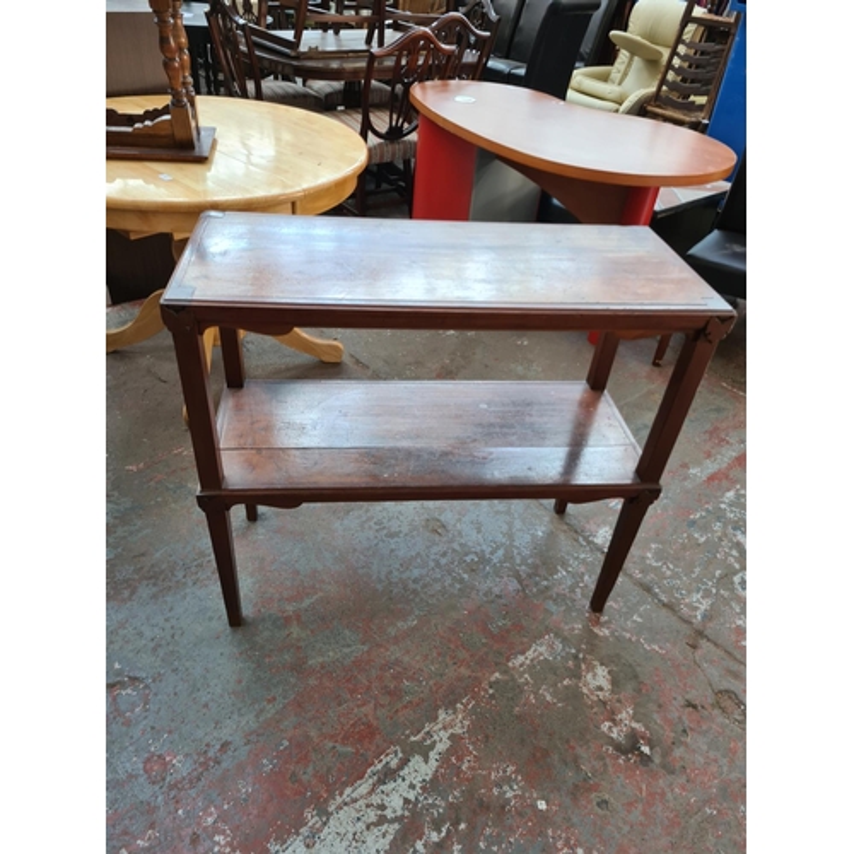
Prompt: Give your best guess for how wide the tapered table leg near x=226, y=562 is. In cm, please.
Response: 3.9 cm

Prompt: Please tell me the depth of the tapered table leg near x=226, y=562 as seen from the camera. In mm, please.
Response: 1868 mm

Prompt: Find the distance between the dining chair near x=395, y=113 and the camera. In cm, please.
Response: 385.9 cm

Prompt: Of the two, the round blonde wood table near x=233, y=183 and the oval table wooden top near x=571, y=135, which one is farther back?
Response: the oval table wooden top

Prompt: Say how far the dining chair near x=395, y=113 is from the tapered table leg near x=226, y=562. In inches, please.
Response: 105.5 in

